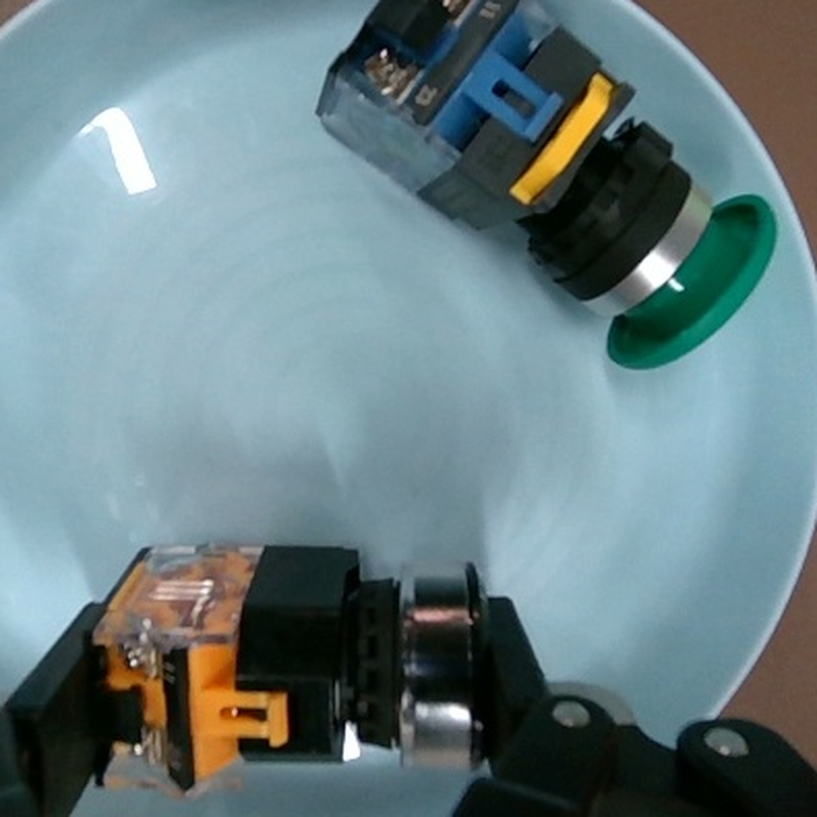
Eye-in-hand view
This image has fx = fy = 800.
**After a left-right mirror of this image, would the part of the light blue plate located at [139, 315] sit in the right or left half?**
right

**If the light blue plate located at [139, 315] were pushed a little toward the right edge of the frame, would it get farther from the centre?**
no

